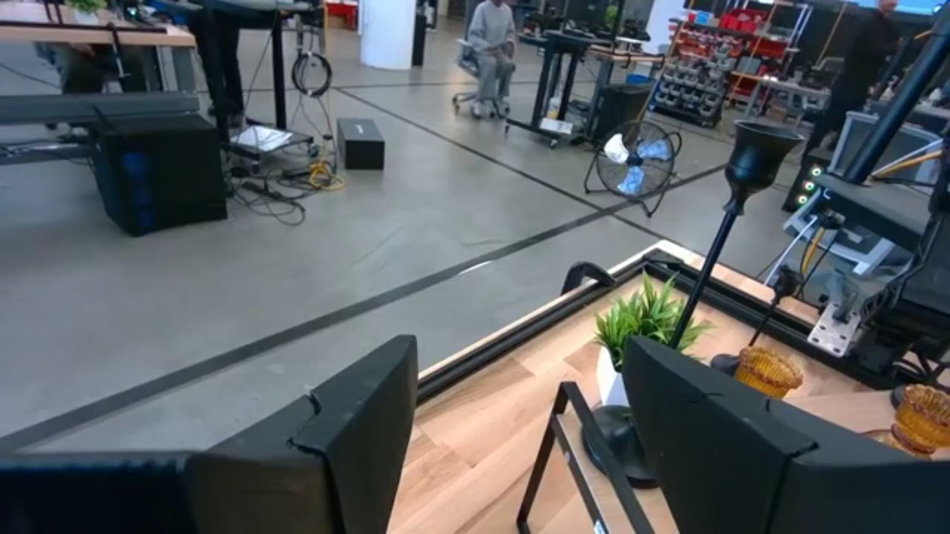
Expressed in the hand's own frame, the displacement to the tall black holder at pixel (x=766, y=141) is 0.232 metres right, 0.022 metres up and 0.321 metres forward.
